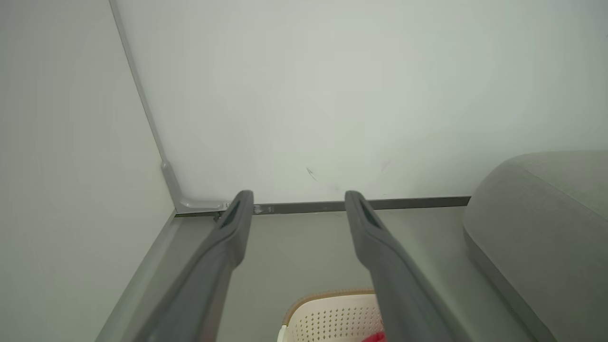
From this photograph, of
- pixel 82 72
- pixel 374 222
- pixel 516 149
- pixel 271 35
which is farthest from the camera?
pixel 516 149

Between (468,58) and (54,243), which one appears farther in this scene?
(468,58)

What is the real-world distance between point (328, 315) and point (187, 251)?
51.4cm

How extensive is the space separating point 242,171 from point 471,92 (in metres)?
0.799

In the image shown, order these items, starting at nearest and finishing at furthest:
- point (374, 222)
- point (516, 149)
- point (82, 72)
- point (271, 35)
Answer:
point (374, 222) → point (82, 72) → point (271, 35) → point (516, 149)

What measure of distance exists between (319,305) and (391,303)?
0.462 meters

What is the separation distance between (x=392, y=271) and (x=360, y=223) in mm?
23

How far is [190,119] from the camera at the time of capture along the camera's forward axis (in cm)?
74.0

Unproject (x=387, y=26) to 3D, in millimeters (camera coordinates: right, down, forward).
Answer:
(231, -381, 628)

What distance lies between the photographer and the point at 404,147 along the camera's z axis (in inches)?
31.82

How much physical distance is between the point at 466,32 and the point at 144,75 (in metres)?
0.933

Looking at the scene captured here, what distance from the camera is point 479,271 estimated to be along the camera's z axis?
66.0cm

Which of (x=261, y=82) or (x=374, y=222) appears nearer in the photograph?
(x=374, y=222)

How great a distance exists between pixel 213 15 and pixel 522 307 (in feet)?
3.385

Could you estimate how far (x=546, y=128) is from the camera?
779mm

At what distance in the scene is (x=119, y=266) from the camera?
0.552 meters

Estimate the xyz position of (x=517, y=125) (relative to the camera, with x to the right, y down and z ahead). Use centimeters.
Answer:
(73.6, -14.0, 77.4)

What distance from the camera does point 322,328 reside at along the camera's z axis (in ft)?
1.595

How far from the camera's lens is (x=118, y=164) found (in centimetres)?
57.7

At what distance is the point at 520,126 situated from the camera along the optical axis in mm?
776

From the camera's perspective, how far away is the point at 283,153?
0.805 metres

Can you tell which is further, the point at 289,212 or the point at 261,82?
the point at 289,212

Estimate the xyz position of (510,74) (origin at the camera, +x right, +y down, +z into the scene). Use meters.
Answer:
(0.638, -0.282, 0.689)
